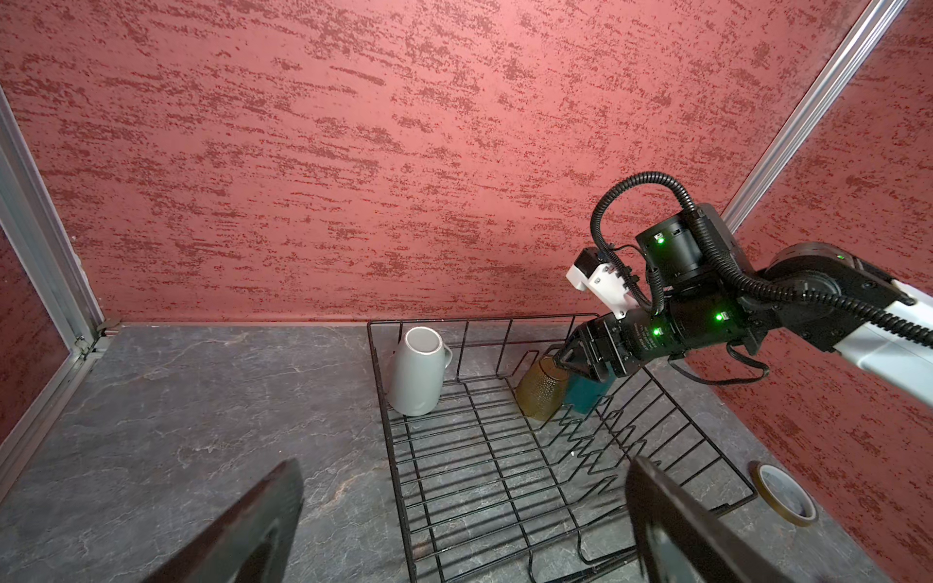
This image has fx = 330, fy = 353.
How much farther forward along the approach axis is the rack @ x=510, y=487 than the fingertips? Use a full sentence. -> Looking down the gripper's axis, the fingertips are behind the rack @ x=510, y=487 by 232 mm.
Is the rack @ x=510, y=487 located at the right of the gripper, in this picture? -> Yes.
